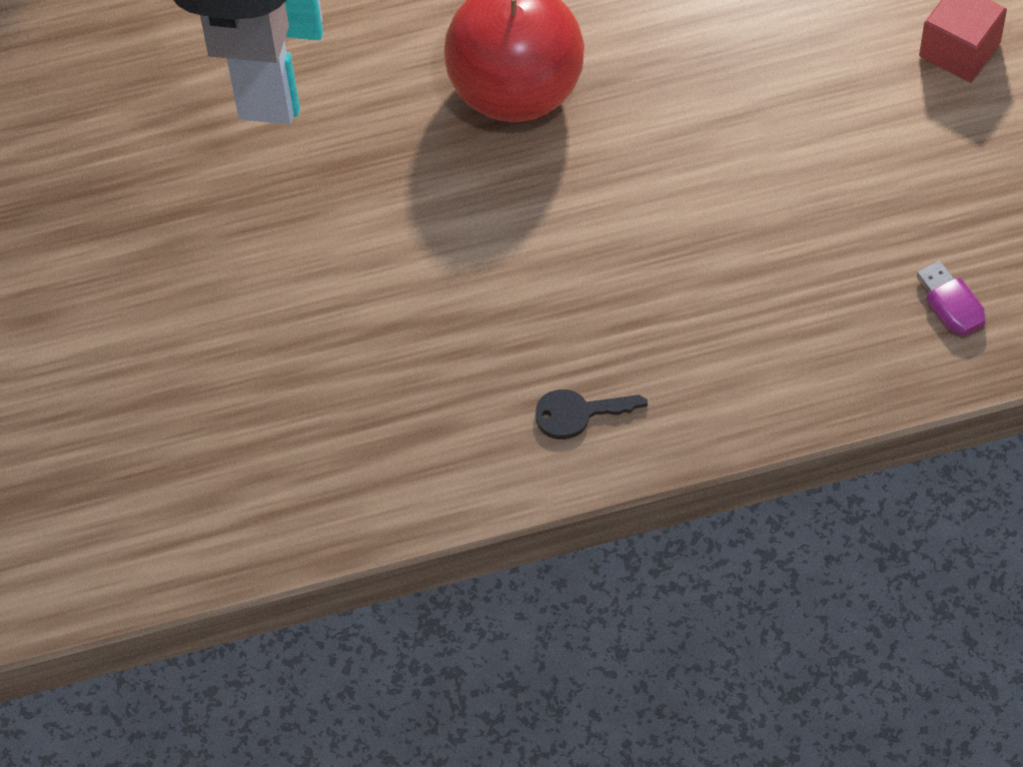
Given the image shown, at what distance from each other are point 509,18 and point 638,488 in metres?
0.22

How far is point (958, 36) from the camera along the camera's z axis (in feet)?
5.20

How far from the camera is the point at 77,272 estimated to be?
155.5 centimetres

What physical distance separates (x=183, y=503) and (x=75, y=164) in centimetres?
18.3

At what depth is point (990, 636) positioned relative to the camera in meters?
2.51

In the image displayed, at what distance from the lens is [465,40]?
1.56 meters

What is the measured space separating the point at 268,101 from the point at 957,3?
35.0 cm

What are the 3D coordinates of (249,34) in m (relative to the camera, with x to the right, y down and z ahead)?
(-0.102, -0.135, 1.374)

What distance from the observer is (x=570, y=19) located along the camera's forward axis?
1567mm

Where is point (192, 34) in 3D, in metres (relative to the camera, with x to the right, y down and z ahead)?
(-0.146, -0.160, 1.622)

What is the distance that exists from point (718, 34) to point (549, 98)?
0.333ft

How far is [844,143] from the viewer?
1588 mm

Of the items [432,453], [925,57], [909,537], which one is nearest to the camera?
[432,453]

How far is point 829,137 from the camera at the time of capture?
1.59 meters

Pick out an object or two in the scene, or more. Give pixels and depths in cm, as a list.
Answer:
- key (577, 411): 151.3 cm

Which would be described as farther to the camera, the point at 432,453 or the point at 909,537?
the point at 909,537

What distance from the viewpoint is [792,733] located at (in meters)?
2.47
